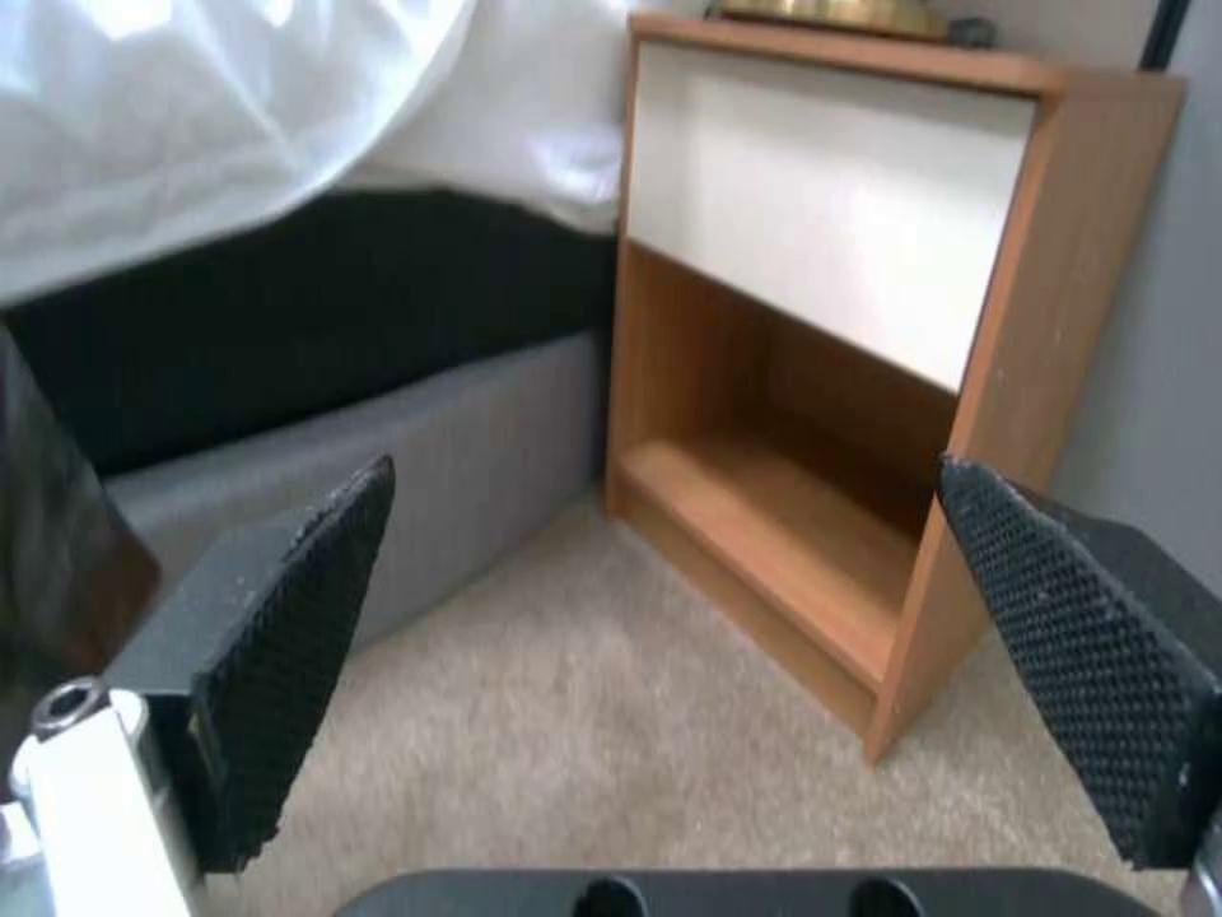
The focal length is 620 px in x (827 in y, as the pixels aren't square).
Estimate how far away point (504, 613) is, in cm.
68.0
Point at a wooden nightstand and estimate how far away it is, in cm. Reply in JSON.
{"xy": [876, 233], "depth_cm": 47.5}
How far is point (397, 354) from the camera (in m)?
0.591
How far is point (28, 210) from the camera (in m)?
0.348
